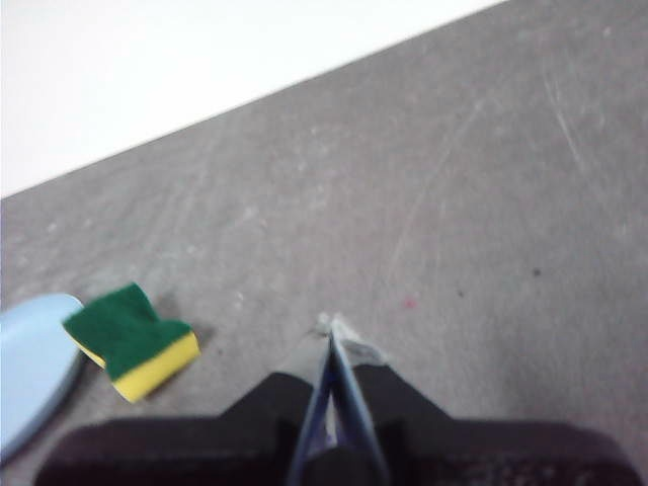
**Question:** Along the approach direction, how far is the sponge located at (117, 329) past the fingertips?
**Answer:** 8.5 in

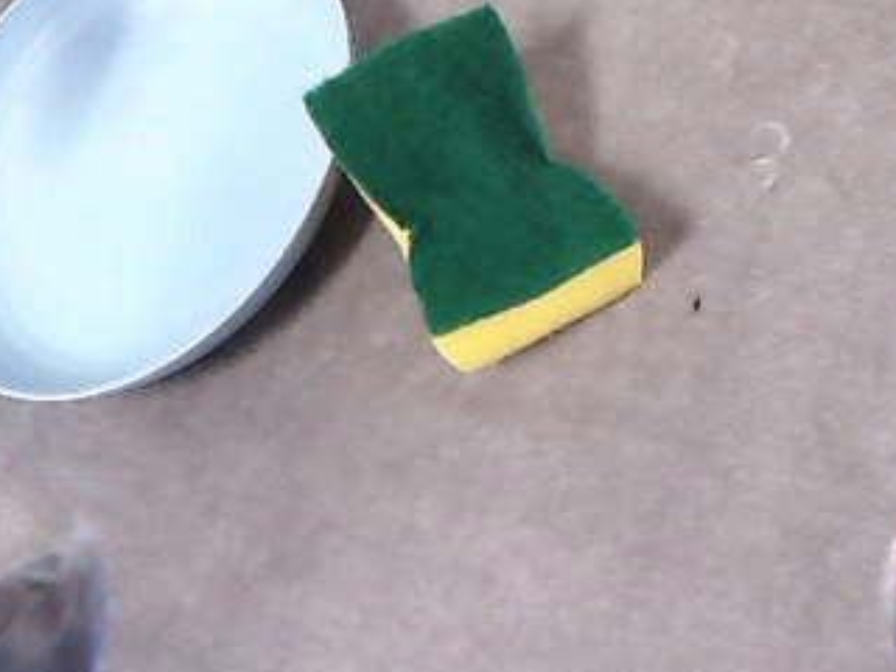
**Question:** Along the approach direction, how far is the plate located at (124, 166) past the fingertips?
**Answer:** 14.5 in

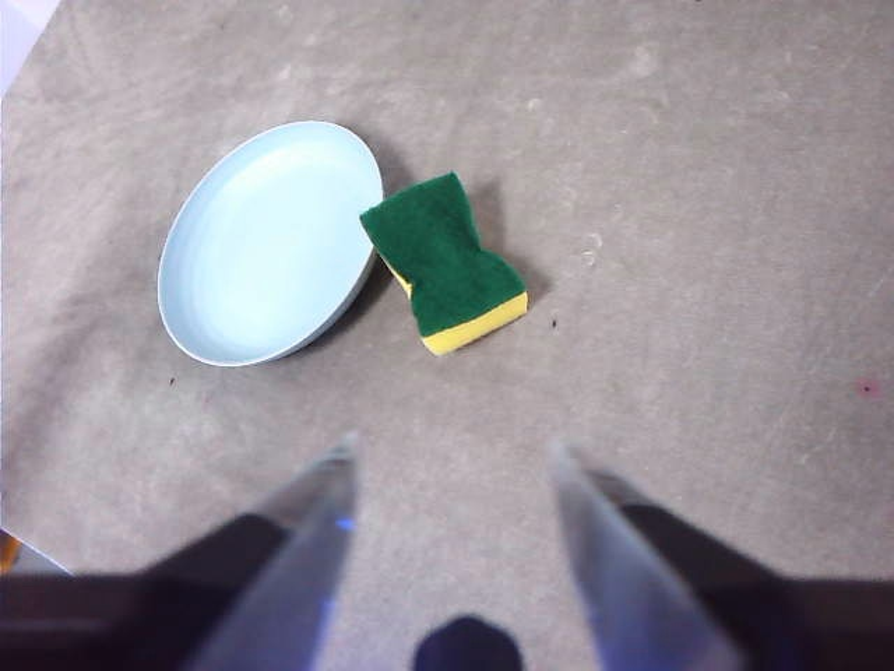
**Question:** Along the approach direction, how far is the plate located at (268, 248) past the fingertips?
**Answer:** 14.6 in

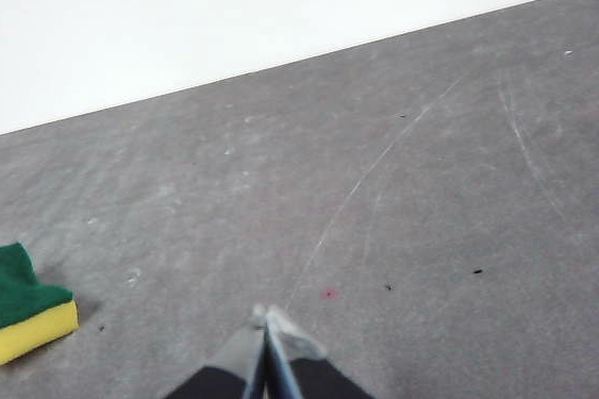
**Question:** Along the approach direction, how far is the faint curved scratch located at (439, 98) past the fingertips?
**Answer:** 15.9 in

